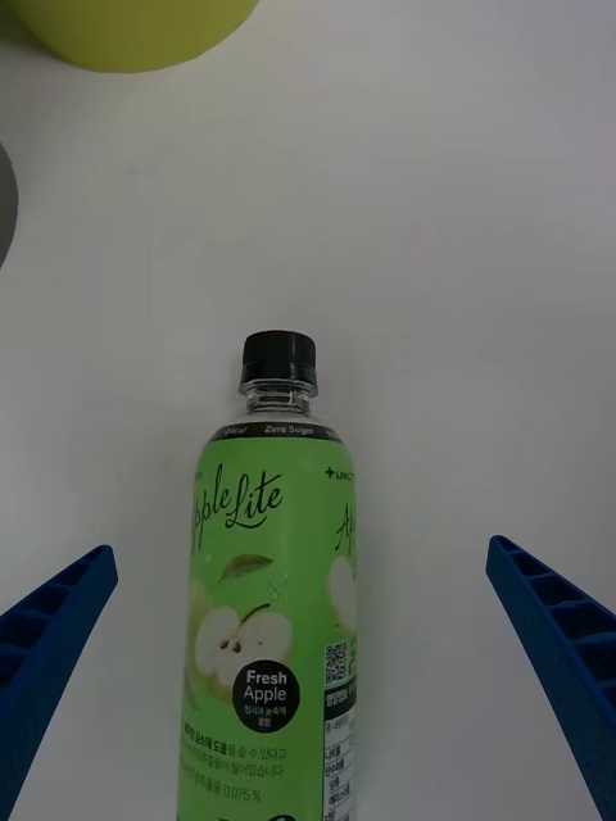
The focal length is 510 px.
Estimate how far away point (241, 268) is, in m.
0.251
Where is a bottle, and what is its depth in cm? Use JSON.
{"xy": [270, 683], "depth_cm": 15.8}
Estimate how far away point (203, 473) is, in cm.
18.3
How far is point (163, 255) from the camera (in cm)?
25.5
